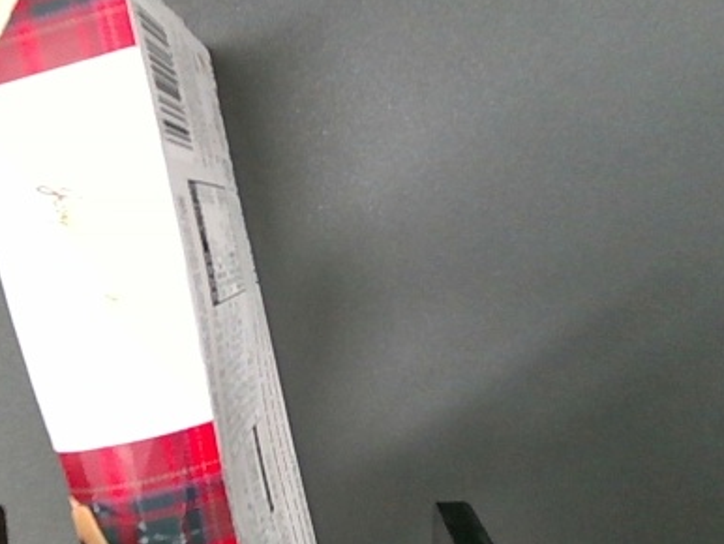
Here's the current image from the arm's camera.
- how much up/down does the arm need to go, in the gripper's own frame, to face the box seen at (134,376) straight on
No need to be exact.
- up 4 cm
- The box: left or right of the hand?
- left
